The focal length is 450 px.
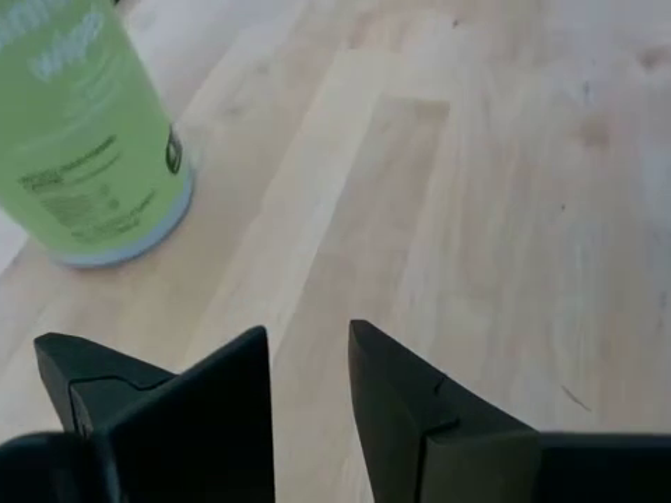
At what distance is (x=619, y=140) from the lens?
0.28 m

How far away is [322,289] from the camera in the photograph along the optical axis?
0.24 metres

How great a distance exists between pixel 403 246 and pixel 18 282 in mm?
235

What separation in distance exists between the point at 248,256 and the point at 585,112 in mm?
232

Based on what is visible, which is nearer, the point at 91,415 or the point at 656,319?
the point at 91,415

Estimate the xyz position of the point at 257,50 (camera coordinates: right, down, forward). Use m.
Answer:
(-0.066, -0.168, 0.377)

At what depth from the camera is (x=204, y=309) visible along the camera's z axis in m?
0.24

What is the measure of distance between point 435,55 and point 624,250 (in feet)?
0.64

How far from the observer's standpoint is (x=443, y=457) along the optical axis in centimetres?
5.5

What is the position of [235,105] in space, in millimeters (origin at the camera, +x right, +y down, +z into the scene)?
(-76, -111, 339)

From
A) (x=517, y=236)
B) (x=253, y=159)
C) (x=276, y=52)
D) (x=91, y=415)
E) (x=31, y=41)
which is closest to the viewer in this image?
(x=91, y=415)

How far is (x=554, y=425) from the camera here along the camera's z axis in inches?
7.82

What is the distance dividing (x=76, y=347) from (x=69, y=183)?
6.14 inches

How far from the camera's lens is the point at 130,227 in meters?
0.24

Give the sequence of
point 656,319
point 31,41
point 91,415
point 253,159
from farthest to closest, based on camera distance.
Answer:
point 253,159
point 656,319
point 31,41
point 91,415

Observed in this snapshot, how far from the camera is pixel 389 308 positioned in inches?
9.27

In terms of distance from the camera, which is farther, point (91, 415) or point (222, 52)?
point (222, 52)

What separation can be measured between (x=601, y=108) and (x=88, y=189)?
0.31 meters

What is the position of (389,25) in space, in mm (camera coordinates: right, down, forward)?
(43, -185, 377)

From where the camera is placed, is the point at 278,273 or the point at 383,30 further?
the point at 383,30

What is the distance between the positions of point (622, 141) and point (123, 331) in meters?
0.31

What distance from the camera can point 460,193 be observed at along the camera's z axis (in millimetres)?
272

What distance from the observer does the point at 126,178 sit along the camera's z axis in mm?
223
